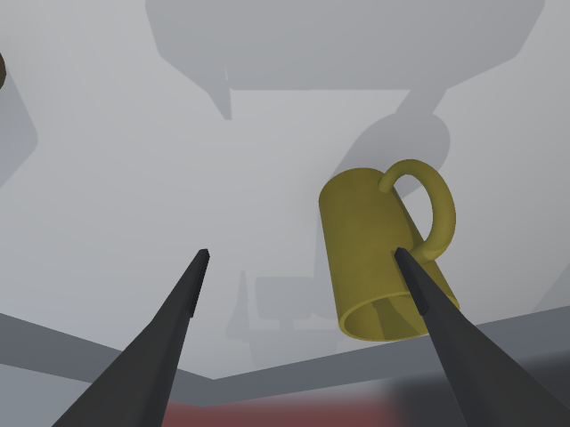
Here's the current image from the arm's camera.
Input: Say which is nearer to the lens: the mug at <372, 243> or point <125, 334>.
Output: Looks like the mug at <372, 243>.
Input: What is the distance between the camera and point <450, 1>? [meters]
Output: It's roughly 0.131 m from the lens.
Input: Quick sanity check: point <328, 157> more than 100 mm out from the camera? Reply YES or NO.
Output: YES
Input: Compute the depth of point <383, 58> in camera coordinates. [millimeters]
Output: I'd estimate 149 mm.
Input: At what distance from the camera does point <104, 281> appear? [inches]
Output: Its depth is about 12.4 in.
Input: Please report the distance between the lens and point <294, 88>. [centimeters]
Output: Roughly 16.0 cm.
